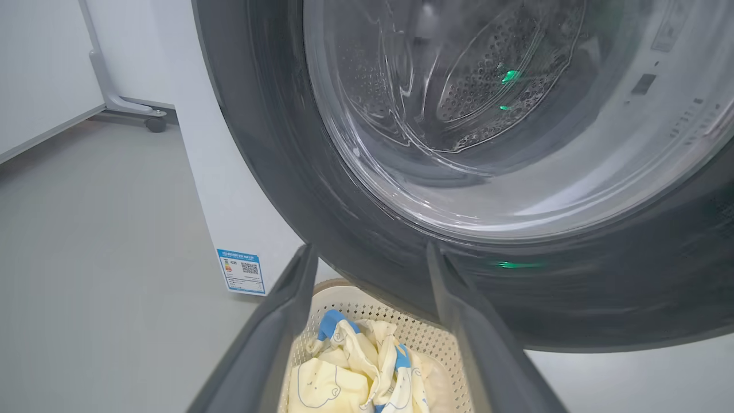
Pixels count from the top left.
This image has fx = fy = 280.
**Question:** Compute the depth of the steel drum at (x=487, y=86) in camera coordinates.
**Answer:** I'd say 29.1 cm.

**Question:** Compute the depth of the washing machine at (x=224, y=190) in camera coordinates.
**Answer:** I'd say 34.2 cm.

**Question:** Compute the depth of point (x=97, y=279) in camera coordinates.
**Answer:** I'd say 48.9 cm.

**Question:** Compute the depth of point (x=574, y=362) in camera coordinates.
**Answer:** I'd say 49.7 cm.

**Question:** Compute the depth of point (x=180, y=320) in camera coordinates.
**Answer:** I'd say 45.7 cm.

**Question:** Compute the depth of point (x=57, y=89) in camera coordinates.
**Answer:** I'd say 71.2 cm.

